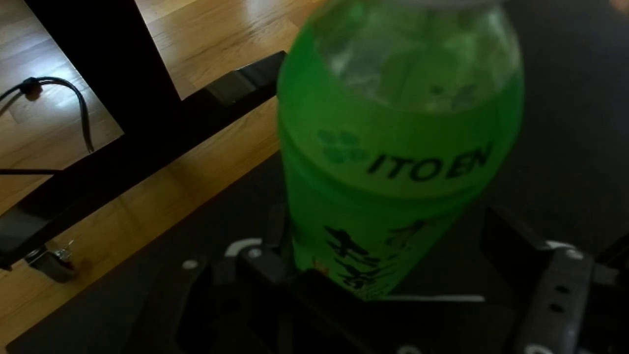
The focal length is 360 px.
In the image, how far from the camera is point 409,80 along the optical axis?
7.3 centimetres

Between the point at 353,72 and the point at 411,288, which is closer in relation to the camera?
the point at 353,72

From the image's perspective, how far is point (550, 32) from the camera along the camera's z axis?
0.34 metres

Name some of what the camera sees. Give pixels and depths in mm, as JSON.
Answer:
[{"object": "small wheel", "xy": [52, 265], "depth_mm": 605}]

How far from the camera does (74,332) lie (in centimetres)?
20.7

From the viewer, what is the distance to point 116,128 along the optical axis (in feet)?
2.80

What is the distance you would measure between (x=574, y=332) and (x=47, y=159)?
990 mm

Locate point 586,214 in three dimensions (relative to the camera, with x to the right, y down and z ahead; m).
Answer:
(0.184, 0.025, 0.248)

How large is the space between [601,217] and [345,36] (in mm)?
260

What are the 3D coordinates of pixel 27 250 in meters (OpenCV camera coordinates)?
(-0.459, 0.116, 0.571)

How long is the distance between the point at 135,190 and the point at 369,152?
0.77m

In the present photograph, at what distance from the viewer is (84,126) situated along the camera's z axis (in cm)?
84.8

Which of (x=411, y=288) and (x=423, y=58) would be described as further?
(x=411, y=288)

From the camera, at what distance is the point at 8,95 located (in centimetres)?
89.8

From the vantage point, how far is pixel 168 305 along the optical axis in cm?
9.1

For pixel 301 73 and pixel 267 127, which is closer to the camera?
pixel 301 73

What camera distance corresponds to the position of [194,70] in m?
0.94
